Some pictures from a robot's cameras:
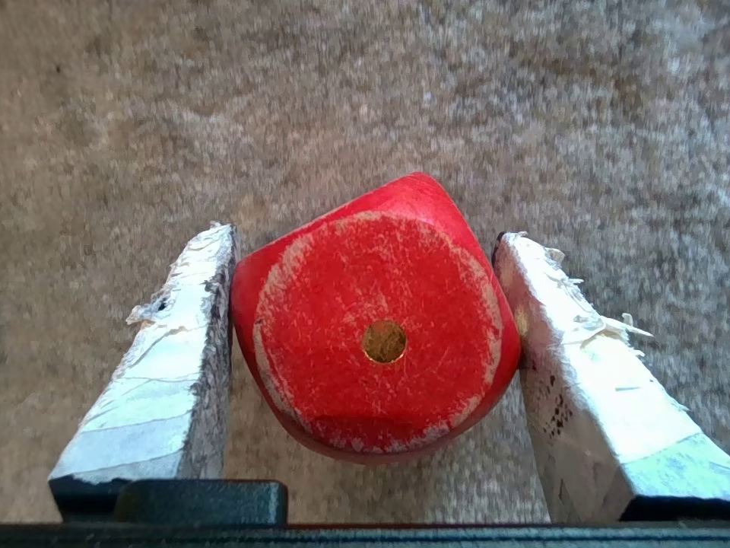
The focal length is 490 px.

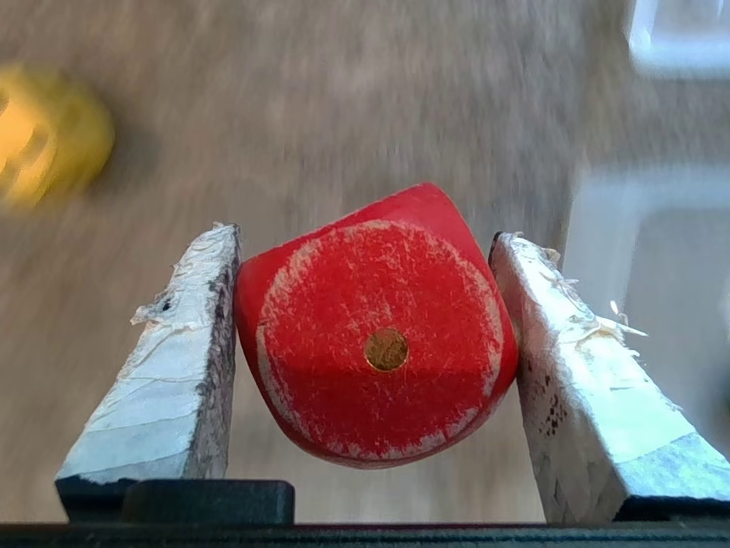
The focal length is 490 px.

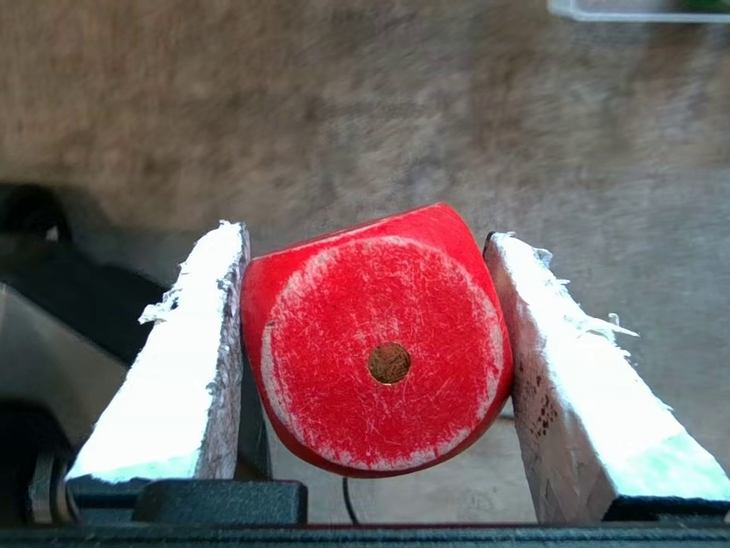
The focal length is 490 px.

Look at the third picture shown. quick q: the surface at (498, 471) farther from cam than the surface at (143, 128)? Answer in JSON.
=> {"estimate": true}
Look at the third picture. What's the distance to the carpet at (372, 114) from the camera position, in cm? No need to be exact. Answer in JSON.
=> {"estimate_cm": 49}
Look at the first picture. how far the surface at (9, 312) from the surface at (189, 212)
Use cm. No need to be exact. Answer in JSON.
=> {"estimate_cm": 6}
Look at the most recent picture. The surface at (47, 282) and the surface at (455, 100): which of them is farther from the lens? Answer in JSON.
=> {"estimate": "surface at (455, 100)"}
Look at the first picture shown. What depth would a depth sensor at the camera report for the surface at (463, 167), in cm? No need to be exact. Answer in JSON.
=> {"estimate_cm": 14}
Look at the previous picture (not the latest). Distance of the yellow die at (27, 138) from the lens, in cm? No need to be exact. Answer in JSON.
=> {"estimate_cm": 21}
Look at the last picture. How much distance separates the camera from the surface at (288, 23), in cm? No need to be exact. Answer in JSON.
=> {"estimate_cm": 46}
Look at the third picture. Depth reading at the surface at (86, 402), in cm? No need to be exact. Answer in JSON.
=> {"estimate_cm": 33}
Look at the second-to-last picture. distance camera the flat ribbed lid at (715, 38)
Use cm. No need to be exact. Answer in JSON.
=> {"estimate_cm": 25}
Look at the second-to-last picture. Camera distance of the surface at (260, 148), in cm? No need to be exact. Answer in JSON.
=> {"estimate_cm": 26}
